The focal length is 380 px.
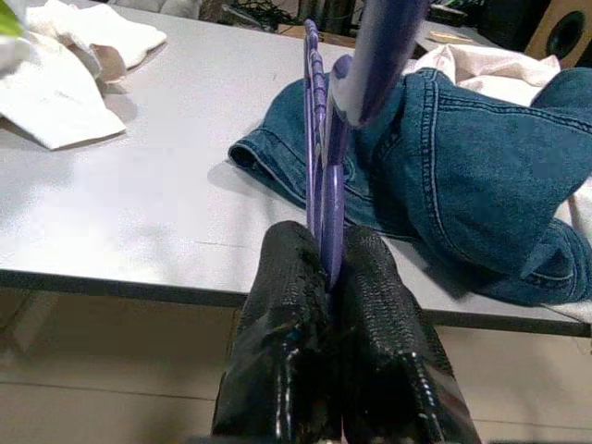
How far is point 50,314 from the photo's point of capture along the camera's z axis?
2.891ft

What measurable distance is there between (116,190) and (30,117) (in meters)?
0.115

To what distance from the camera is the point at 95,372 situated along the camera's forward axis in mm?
814

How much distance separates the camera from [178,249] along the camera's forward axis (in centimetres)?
24.5

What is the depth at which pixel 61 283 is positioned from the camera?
0.219 metres

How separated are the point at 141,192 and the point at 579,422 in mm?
1127

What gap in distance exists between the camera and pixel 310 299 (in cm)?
6.2

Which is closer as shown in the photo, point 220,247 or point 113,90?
point 220,247

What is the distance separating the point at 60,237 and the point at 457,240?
0.829 ft

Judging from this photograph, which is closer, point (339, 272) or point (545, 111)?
point (339, 272)

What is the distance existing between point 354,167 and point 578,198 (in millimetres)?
169

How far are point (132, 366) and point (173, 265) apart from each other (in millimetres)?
728

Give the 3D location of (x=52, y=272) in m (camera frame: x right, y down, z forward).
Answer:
(-0.141, 0.032, 0.215)

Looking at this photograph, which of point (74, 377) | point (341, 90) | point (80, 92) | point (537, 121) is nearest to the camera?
point (341, 90)

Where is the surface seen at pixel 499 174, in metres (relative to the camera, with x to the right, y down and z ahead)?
(0.121, -0.026, 0.218)

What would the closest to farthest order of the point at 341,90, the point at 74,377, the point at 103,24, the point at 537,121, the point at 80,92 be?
the point at 341,90
the point at 537,121
the point at 80,92
the point at 103,24
the point at 74,377

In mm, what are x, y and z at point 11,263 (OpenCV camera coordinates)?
(-165, 26, 215)

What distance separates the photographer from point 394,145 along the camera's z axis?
0.878 feet

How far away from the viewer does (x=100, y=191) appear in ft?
0.904

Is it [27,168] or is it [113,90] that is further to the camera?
[113,90]

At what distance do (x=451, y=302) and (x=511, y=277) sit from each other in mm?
43

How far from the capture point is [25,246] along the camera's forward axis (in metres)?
0.225

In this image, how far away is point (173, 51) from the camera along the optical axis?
551mm
